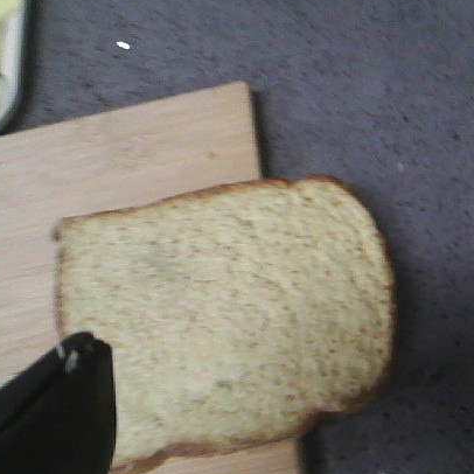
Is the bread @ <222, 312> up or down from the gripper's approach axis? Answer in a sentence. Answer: To aim directly at the bread @ <222, 312>, the end effector must shift, in its own frame, down.
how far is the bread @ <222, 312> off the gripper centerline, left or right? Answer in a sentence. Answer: The left/right displacement of the bread @ <222, 312> relative to the tool tip is 1.2 in left.
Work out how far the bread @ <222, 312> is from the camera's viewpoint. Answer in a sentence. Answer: The estimated depth of the bread @ <222, 312> from the camera is 9.9 in.
